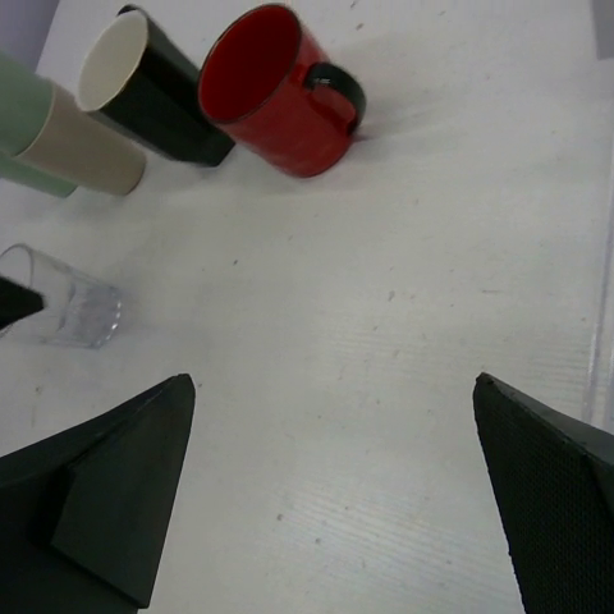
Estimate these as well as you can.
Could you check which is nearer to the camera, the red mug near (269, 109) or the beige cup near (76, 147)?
the red mug
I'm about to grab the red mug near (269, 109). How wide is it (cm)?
7.9 centimetres
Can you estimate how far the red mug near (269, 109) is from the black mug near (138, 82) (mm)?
112 millimetres
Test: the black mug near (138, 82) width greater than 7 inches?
nope
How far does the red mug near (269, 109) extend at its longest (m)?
0.117 metres
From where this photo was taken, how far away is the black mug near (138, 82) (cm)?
35.1 centimetres
